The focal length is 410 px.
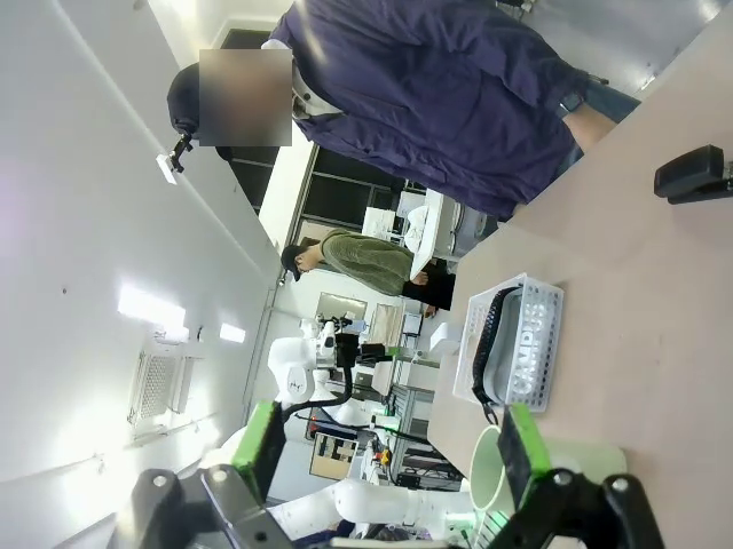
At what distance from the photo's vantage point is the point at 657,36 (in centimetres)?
127.3

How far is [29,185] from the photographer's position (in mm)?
1339

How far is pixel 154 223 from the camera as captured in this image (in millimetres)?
2560

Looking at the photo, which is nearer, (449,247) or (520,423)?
(520,423)

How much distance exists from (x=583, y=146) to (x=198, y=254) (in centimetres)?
331.9

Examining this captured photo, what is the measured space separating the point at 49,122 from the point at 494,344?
1.962 metres

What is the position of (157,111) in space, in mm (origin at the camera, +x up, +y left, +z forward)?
(1079, 1316, 2214)

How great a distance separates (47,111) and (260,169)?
12.646 ft

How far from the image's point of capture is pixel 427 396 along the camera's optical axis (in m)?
2.751

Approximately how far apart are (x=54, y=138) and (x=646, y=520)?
2.145m

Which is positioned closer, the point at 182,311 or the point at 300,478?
the point at 182,311

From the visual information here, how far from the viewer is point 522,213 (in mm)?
854

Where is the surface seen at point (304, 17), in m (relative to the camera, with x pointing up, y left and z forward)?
(0.449, 0.106, 0.594)

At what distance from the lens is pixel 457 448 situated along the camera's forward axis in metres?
0.921

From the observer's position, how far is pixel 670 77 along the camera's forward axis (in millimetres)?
370

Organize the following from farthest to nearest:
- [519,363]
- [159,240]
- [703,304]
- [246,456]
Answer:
[159,240]
[519,363]
[703,304]
[246,456]

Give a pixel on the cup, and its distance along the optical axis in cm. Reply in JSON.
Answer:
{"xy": [487, 474], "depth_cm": 38.5}

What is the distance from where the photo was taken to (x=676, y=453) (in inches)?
11.02
